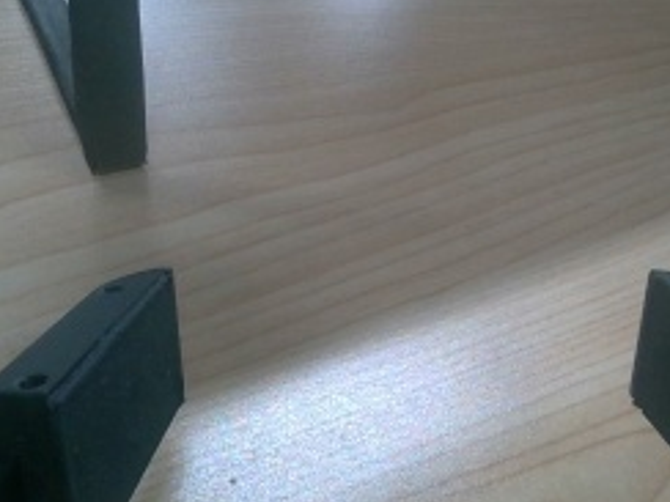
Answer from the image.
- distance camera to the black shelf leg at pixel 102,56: 13 centimeters
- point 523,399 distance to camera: 13 centimeters
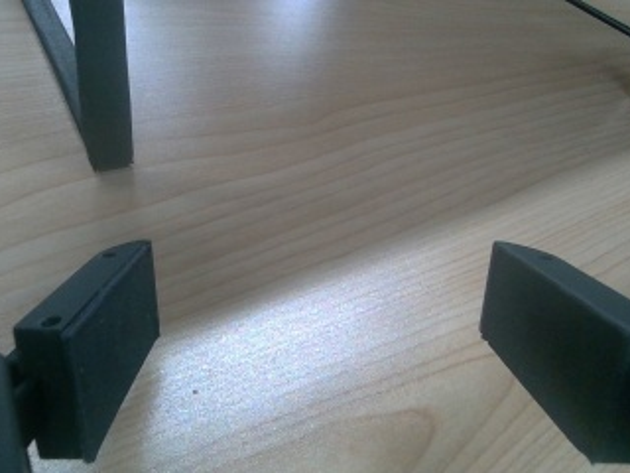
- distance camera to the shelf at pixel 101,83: 12 centimeters
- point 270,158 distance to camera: 17 centimeters
